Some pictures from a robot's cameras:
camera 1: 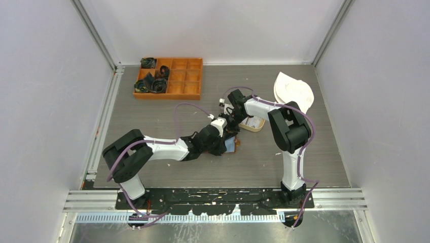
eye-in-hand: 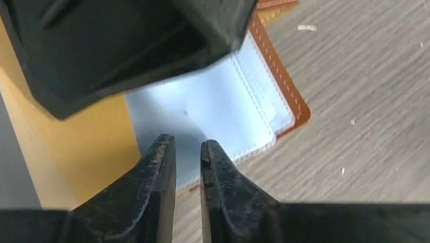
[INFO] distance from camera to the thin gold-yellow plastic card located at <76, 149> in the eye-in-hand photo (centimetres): 13.5
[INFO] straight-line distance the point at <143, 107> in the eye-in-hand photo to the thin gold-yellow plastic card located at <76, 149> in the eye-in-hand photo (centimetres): 2.7
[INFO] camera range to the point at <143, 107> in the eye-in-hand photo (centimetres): 14.4
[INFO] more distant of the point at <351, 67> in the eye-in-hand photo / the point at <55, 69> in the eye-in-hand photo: point at <351, 67> in the eye-in-hand photo
